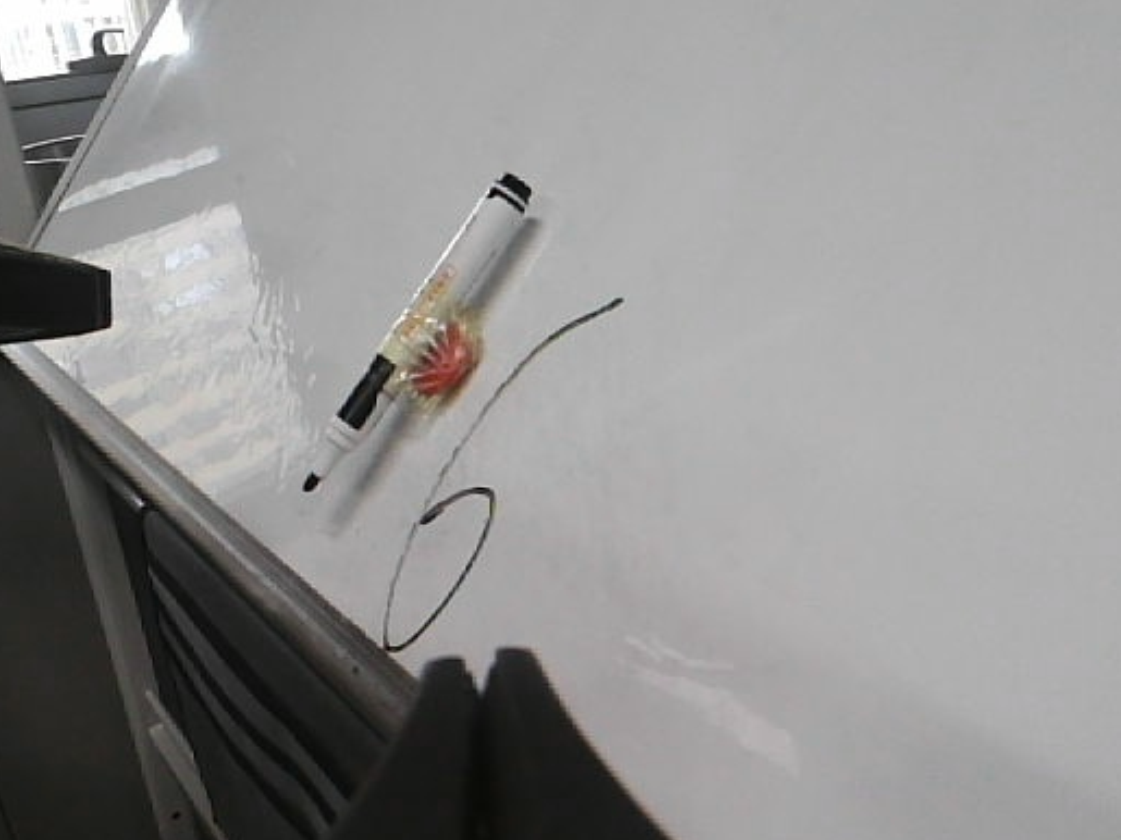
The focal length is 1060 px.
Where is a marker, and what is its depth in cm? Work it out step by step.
Position in the image: (488, 229)
Edges: (305, 490), (524, 181)
Size in pixels = sqrt((524 - 305)**2 + (490 - 181)**2) = 379 px
Real size ~ 14.1 cm
Depth = focal length * real size / size in pixels = 1060 * 14.1 / 379 = 39.4 cm
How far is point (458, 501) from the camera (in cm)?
37.5
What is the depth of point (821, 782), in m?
0.248
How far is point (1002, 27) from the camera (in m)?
0.288
